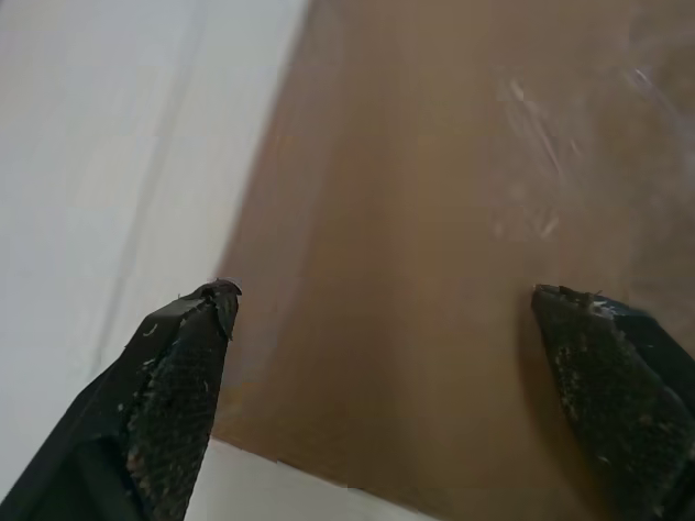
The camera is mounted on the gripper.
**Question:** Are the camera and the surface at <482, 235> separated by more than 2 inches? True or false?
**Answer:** True

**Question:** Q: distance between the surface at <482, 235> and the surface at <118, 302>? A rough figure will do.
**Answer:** 8 inches

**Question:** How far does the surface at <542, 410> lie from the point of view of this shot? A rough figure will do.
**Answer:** 4 inches

